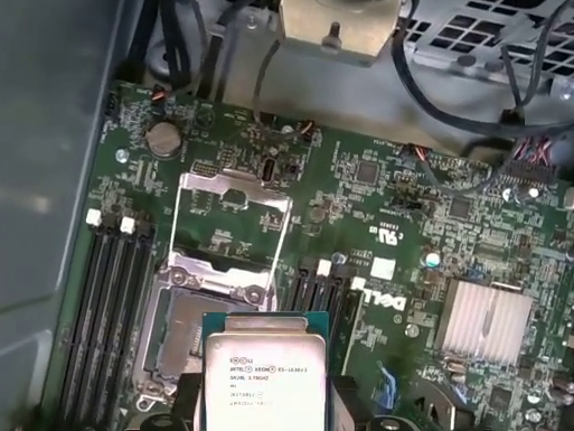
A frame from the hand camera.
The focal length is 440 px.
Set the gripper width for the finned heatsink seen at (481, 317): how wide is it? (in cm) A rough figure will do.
Edge to edge, the finned heatsink seen at (481, 317) spans 4 centimetres.

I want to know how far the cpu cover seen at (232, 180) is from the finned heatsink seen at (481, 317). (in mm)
The segment joining the cpu cover seen at (232, 180) and the finned heatsink seen at (481, 317) has a length of 165 millimetres.

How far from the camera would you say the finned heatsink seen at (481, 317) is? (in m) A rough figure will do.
The range from the camera to the finned heatsink seen at (481, 317) is 0.25 metres.

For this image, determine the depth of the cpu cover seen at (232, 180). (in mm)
From the viewpoint of this photo, the cpu cover seen at (232, 180) is 265 millimetres away.

